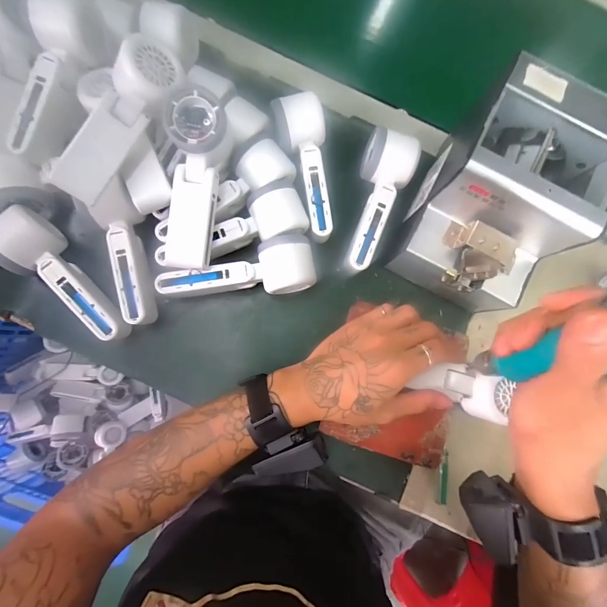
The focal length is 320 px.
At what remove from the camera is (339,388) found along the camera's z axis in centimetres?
28.4

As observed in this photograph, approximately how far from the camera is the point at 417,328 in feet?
0.976

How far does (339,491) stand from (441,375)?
0.934 ft

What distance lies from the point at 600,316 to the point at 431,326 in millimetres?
149

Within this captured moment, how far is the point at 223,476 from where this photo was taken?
1.480 ft

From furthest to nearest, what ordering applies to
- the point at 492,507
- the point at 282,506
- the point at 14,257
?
the point at 282,506, the point at 14,257, the point at 492,507

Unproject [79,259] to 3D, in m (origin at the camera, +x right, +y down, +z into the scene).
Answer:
(-0.259, -0.051, 0.368)

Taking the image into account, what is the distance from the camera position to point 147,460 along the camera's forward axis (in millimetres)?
281

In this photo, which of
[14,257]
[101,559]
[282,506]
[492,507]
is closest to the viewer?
[492,507]

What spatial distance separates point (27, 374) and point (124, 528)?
0.647m

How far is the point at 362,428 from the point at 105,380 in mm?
647

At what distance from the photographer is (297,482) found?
18.56 inches

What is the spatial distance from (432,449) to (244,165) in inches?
14.04

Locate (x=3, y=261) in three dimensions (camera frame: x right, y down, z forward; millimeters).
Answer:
(-289, -40, 307)

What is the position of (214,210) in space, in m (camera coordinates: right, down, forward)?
(-0.092, -0.097, 0.331)

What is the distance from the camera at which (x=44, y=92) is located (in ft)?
1.017

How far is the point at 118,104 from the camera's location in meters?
0.291

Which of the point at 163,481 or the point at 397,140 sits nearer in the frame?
the point at 163,481

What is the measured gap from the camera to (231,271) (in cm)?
33.5

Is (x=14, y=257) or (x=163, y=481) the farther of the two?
(x=14, y=257)

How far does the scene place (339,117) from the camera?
39.7cm

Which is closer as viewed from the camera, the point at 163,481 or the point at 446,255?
the point at 163,481

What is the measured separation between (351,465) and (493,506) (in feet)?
0.502
